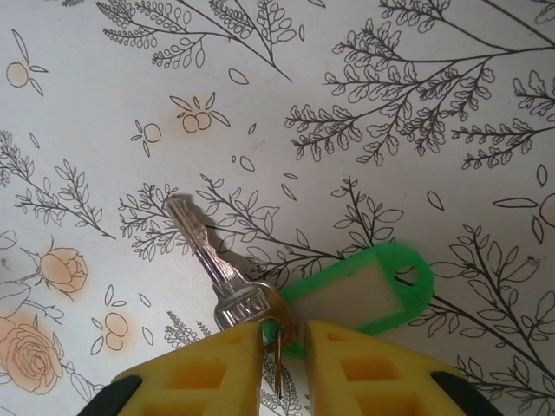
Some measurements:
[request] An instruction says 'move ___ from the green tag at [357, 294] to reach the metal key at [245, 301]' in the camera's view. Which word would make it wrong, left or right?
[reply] right
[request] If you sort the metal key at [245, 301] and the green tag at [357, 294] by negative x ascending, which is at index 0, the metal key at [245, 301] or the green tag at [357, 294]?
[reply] the green tag
